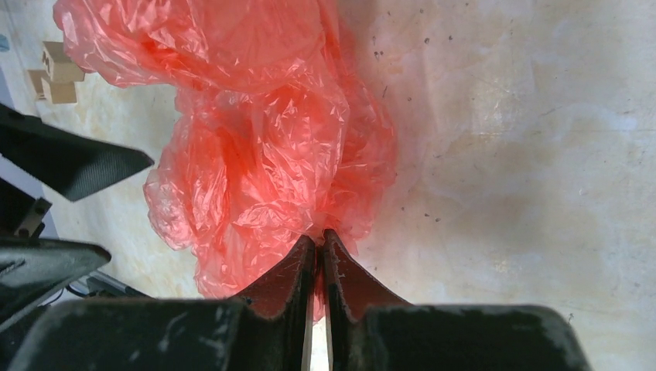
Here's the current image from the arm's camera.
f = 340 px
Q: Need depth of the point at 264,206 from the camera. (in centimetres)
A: 16.9 centimetres
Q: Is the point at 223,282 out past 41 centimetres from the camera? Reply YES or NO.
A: NO
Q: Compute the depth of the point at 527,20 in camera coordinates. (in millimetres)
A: 121 millimetres
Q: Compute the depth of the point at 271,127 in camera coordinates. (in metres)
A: 0.156 metres
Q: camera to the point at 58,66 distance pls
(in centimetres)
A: 34.8 centimetres
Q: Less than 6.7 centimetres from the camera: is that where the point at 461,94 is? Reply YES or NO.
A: NO
